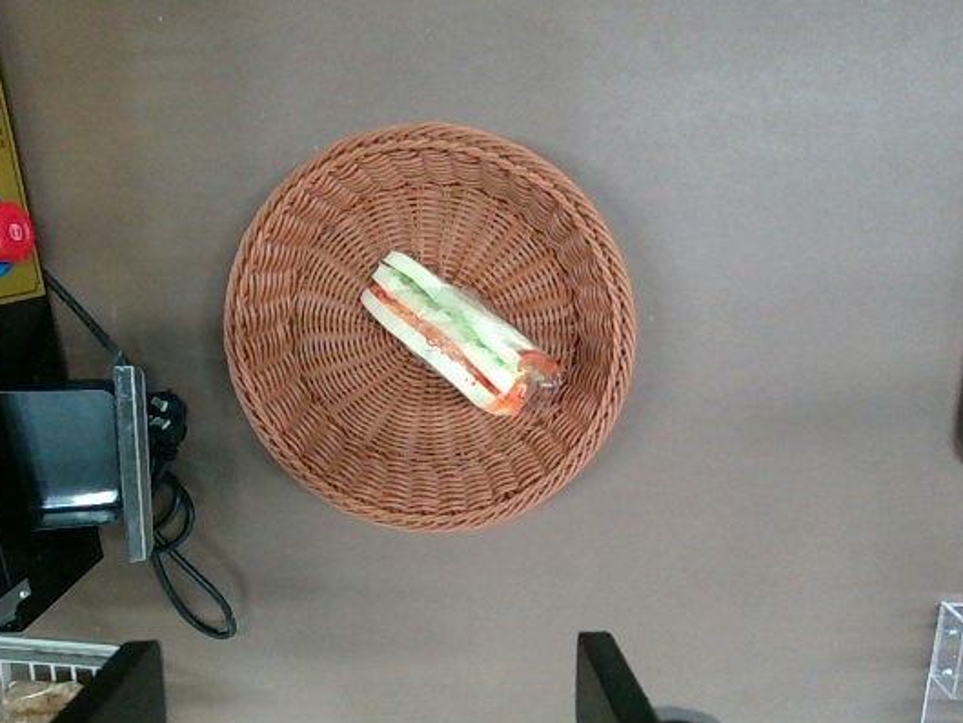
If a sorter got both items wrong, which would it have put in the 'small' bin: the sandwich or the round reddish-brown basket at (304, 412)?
The round reddish-brown basket
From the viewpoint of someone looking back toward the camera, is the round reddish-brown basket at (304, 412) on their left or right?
Right
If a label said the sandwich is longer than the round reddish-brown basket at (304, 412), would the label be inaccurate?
Yes
